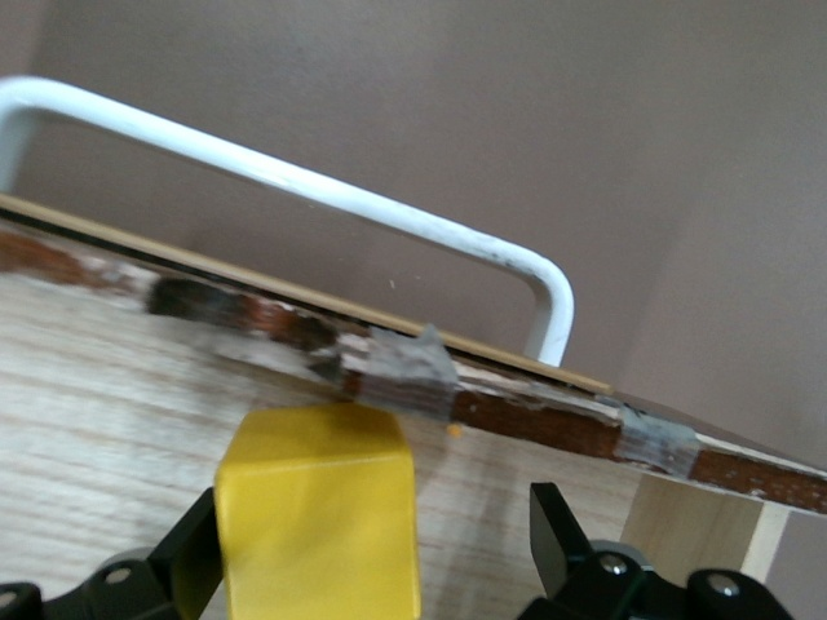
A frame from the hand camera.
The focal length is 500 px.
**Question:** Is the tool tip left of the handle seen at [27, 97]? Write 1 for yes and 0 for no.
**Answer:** 0

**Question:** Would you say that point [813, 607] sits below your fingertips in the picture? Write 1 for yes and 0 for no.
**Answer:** 1.

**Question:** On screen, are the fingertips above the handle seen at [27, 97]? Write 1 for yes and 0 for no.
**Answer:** 0.

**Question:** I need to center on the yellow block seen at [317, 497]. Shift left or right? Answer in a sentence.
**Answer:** For the yellow block seen at [317, 497], it's left.

